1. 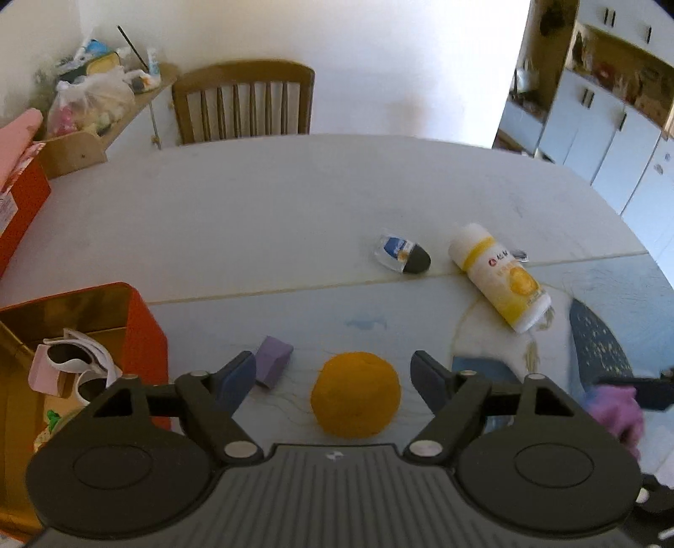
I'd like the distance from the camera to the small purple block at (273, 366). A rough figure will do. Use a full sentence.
Relative to the camera, the small purple block at (273, 366) sits at a depth of 0.21 metres.
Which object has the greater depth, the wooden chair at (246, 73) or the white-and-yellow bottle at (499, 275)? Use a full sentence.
Out of the wooden chair at (246, 73) and the white-and-yellow bottle at (499, 275), the one further from the camera is the wooden chair.
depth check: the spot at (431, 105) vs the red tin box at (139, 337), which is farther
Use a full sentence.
When the spot at (431, 105) and the red tin box at (139, 337) are compared by camera distance, the farther is the spot at (431, 105).
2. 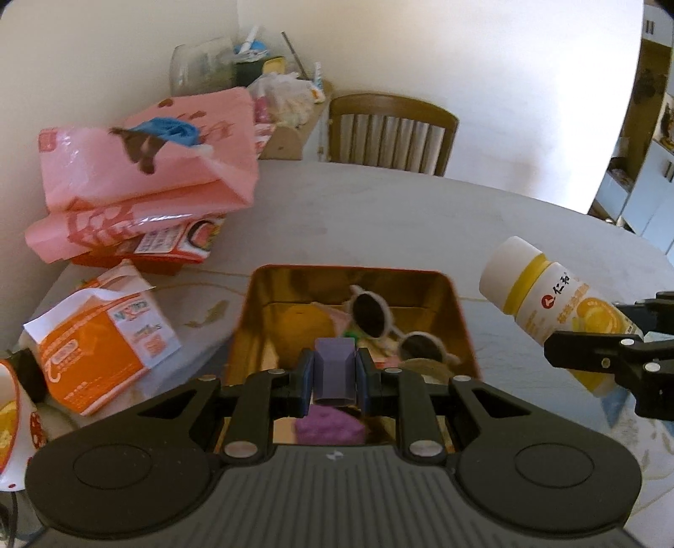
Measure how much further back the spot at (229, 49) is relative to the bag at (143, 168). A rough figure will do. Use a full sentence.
The spot at (229, 49) is more remote from the camera than the bag at (143, 168) by 0.36 metres.
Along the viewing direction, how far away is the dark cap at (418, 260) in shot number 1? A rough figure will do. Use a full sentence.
The estimated depth of the dark cap at (418, 260) in shot number 1 from the camera is 0.28 metres.
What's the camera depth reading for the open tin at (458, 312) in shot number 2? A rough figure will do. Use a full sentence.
From where the picture was taken, the open tin at (458, 312) in shot number 2 is about 0.25 metres away.
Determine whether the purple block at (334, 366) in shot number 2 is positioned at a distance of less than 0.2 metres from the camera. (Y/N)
Y
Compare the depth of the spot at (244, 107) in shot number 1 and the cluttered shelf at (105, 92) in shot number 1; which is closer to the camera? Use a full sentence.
Of the spot at (244, 107) in shot number 1 and the cluttered shelf at (105, 92) in shot number 1, the one in front from the camera's view is the cluttered shelf at (105, 92) in shot number 1.
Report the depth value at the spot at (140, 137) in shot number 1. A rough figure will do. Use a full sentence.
Along the camera's viewing axis, the spot at (140, 137) in shot number 1 is 0.57 metres out.
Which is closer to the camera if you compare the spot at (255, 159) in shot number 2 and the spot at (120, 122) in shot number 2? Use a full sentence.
When the spot at (255, 159) in shot number 2 and the spot at (120, 122) in shot number 2 are compared by distance to the camera, the closer is the spot at (255, 159) in shot number 2.
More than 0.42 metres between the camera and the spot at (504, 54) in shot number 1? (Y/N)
Y
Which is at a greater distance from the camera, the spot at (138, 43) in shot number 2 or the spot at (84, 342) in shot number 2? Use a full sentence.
In terms of distance to the camera, between the spot at (138, 43) in shot number 2 and the spot at (84, 342) in shot number 2 the larger belongs to the spot at (138, 43) in shot number 2.
